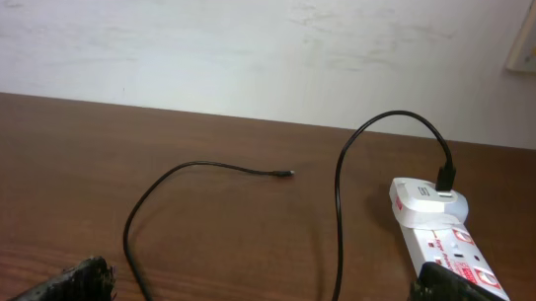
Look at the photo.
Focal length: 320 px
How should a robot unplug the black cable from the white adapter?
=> Grip the cable by its plug and pull it straight out, rather than tugging on the thin cord.
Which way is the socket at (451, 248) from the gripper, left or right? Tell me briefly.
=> Right for the socket at (451, 248).
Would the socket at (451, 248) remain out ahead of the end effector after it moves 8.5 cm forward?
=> yep
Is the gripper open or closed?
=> The gripper is open, with its two fingers spread wide apart.
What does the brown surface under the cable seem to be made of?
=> It seems to be made of wood, or something with a wood-like finish.
